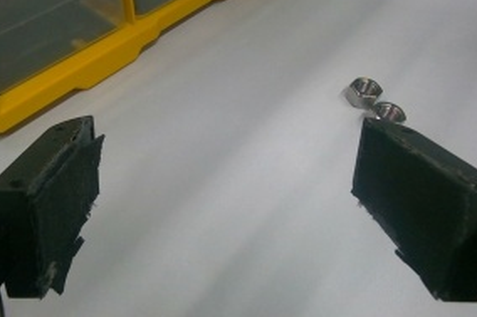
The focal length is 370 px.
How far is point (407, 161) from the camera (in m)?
0.080
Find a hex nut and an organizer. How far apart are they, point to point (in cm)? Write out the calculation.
Hex nut: at (363, 91), depth: about 26.5 cm
Organizer: at (17, 5), depth: about 21.5 cm
Difference in the image plane: about 23.2 cm
Depth difference = 26.5 - 21.5 = 5.0 cm
Straight-line distance = sqrt(difference in the image plane^2 + depth difference^2) = sqrt(23.2^2 + 5.0^2) = 23.7 cm
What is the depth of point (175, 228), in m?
0.204
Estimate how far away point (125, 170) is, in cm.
23.0
